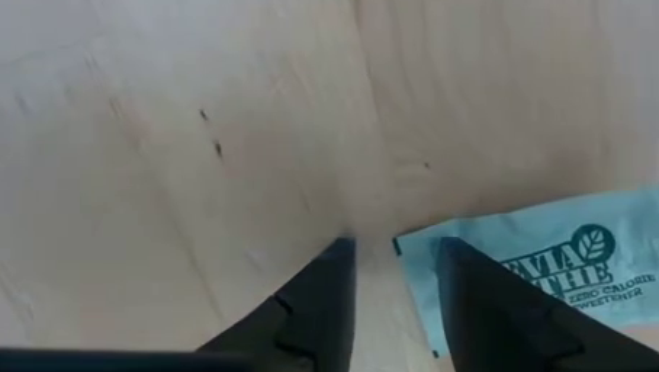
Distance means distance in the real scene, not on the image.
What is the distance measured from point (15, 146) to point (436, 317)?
0.298 ft

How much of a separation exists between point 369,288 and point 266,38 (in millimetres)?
55

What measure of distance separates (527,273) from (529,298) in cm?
2.9

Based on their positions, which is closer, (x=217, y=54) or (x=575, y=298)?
(x=217, y=54)

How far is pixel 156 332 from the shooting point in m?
0.10

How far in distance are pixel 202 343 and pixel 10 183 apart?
0.05 metres

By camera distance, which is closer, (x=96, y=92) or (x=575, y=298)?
(x=96, y=92)

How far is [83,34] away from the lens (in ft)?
0.26

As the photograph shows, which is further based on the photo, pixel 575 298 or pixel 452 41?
pixel 575 298

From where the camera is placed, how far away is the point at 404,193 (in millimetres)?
92

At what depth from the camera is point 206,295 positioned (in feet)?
0.33

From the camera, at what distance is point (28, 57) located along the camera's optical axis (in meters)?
0.08

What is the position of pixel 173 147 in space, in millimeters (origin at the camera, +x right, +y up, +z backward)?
(-29, 7, -87)

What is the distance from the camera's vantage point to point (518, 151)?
9.0 cm

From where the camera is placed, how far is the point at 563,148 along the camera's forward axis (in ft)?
0.29

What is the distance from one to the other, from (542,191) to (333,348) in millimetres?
52

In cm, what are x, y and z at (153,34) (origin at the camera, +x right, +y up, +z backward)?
(-3.0, 2.6, -7.9)

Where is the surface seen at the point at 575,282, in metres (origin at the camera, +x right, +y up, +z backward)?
(0.054, -0.021, -0.101)

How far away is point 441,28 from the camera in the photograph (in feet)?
0.26

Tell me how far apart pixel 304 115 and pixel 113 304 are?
57 millimetres

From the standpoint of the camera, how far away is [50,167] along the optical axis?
8.7 cm
